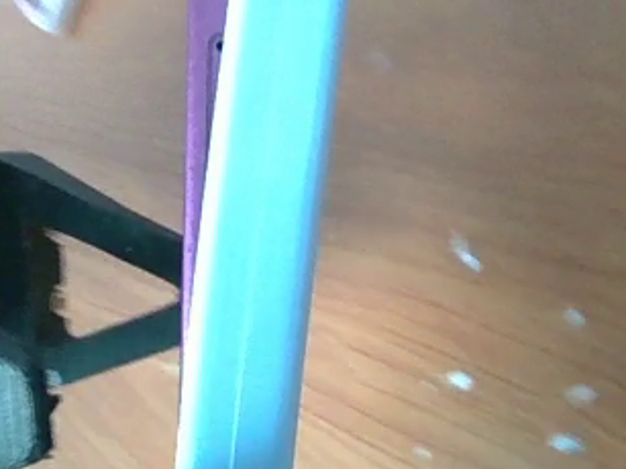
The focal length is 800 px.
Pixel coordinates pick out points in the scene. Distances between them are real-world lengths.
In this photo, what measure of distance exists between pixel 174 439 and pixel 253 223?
0.229m

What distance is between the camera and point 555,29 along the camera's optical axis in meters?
0.198

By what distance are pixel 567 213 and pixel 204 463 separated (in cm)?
13.4

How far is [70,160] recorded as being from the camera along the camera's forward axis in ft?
1.299

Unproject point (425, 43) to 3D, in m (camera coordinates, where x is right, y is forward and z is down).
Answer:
(0.031, 0.228, -0.053)

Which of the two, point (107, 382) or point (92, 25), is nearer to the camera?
point (107, 382)

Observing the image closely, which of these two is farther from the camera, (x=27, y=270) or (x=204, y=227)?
(x=27, y=270)

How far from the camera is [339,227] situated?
241 millimetres

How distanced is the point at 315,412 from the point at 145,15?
21.1cm

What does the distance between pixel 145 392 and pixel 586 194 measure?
18.7 cm

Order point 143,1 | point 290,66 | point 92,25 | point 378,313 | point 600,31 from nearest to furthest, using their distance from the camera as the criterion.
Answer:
point 290,66 → point 600,31 → point 378,313 → point 143,1 → point 92,25

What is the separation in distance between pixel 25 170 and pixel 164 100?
0.149 m

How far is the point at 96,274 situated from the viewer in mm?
351

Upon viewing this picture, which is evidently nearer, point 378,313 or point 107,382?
point 378,313

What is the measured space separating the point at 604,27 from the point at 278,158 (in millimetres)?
140

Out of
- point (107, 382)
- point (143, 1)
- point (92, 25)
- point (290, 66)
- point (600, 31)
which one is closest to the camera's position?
point (290, 66)

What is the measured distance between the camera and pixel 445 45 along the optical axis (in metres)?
0.222

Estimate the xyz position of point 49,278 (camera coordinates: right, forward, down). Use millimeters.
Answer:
(-69, 203, 11)

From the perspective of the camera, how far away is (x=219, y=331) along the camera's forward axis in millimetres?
74

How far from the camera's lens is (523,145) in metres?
0.199

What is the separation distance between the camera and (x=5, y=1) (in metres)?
0.522

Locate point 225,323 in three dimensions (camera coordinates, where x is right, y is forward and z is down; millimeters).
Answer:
(-8, 74, 8)

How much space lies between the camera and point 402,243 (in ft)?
0.727
